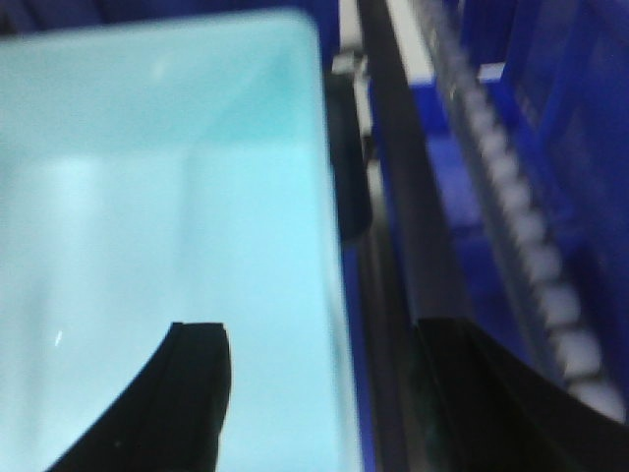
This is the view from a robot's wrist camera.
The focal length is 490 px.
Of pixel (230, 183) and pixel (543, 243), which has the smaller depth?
Pixel (230, 183)
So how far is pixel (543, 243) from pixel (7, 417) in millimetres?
368 mm
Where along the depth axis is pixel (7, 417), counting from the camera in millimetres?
247 mm
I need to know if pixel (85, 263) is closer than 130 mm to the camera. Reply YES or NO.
NO
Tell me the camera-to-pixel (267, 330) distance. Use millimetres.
263 mm
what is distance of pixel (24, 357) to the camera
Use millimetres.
260 mm
